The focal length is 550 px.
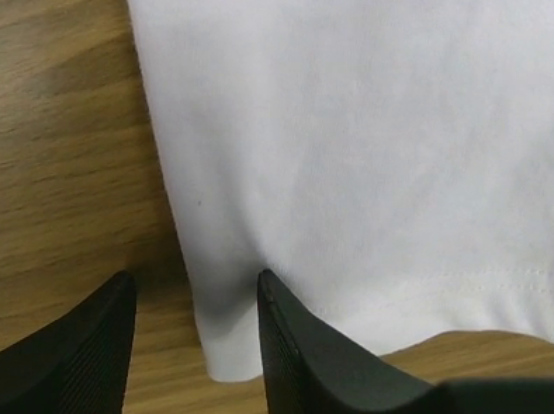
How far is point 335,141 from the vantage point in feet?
0.44

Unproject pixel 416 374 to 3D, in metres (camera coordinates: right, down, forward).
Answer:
(0.047, 0.057, 0.193)

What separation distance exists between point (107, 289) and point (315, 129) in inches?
2.41

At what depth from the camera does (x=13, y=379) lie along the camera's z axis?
2.90 inches

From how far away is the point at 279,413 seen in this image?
0.316ft

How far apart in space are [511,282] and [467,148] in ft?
0.14

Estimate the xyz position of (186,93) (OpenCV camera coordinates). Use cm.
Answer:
(-2.0, -2.5, 12.0)

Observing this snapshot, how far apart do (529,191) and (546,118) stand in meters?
0.02

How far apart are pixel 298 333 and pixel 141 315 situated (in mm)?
72

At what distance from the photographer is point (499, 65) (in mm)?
128

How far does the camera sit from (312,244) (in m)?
0.15

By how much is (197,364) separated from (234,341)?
0.02 m

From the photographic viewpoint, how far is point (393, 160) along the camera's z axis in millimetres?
138

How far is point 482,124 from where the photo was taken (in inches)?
5.33

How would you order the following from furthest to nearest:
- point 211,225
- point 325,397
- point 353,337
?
point 353,337
point 211,225
point 325,397

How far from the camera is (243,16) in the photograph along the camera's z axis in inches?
4.43

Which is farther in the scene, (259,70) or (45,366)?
(259,70)

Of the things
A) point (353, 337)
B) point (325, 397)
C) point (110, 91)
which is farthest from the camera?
point (353, 337)

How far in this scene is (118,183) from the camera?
0.13 meters

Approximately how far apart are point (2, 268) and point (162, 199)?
0.05 m

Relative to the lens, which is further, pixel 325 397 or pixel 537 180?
pixel 537 180

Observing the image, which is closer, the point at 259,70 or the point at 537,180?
the point at 259,70

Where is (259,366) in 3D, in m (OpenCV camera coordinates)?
(-0.006, 0.050, 0.172)
